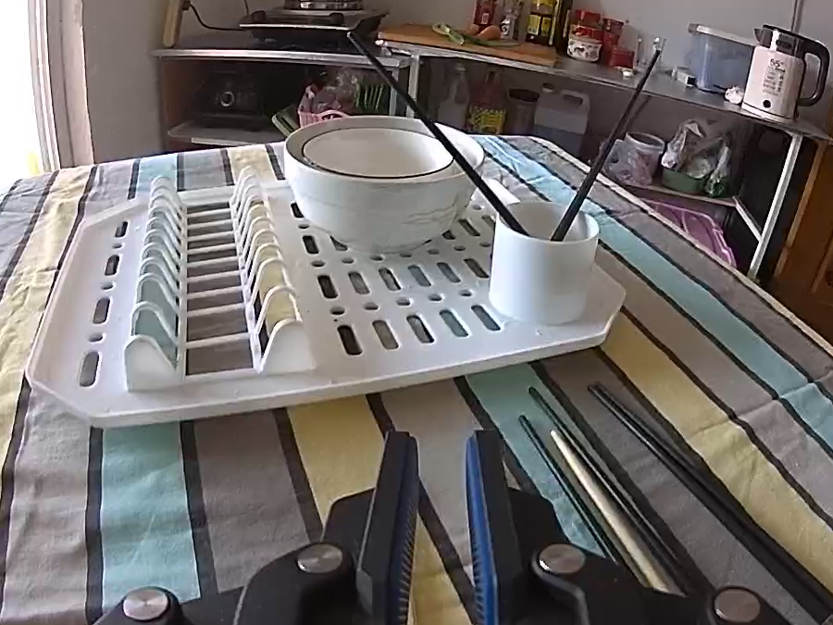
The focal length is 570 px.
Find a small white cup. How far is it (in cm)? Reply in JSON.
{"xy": [538, 278], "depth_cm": 35.3}
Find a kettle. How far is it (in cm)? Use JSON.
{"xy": [779, 56], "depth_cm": 113.4}
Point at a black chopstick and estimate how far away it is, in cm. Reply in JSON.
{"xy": [574, 219], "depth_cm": 38.5}
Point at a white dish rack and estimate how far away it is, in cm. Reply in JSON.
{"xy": [204, 303], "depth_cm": 35.9}
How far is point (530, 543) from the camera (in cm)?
8.6
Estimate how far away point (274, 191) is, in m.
0.52
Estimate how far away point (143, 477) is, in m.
0.24
